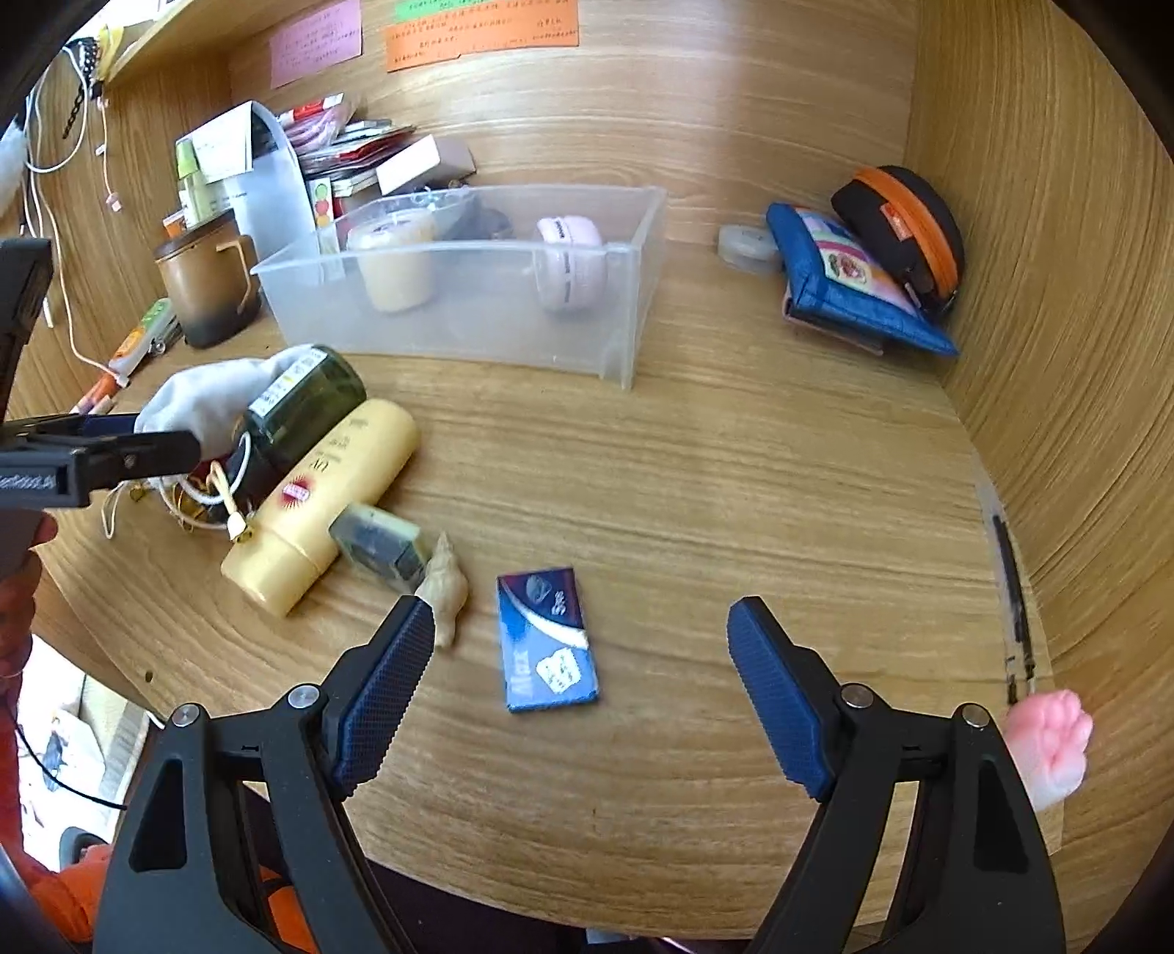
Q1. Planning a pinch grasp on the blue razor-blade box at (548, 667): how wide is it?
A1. Looks like 2.6 cm.

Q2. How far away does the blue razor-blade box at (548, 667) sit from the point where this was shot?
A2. The depth is 12.7 cm.

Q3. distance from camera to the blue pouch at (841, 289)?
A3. Somewhere near 22.7 cm.

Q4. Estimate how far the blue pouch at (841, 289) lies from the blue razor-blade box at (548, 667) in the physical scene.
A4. Approximately 26.6 cm.

